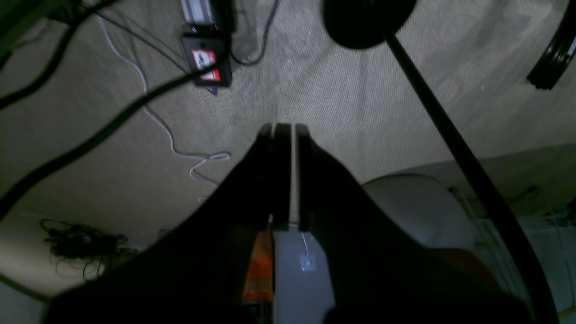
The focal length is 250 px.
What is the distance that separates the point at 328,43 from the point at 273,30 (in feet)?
0.50

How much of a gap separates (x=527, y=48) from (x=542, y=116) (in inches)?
16.32

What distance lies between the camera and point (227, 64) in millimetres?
620

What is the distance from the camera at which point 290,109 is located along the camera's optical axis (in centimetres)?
83.8

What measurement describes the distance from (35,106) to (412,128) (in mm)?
1307

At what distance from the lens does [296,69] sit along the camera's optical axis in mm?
718

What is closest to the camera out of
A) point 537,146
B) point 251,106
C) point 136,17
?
point 136,17

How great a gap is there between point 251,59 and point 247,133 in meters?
0.30

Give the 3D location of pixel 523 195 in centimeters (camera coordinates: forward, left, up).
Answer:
(153.3, -147.8, -20.9)

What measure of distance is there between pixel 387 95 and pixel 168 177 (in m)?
0.98

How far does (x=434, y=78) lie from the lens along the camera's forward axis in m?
0.78

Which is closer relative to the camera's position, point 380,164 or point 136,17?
point 136,17

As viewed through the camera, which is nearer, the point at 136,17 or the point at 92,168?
the point at 136,17

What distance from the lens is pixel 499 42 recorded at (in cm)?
69.7

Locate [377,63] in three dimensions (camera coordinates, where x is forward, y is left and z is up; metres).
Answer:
(0.721, -0.259, 0.290)

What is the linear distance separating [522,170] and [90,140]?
2.02 metres

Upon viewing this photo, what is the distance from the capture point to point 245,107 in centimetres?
82.5

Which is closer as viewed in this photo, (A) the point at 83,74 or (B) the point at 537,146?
(A) the point at 83,74

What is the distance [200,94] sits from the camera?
773 millimetres

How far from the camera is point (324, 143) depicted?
98.8 centimetres

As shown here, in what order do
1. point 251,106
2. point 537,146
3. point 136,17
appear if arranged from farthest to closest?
point 537,146, point 251,106, point 136,17

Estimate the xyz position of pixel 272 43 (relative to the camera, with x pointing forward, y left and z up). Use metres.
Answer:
(0.654, 0.043, 0.314)

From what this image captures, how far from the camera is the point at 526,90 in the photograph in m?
0.85
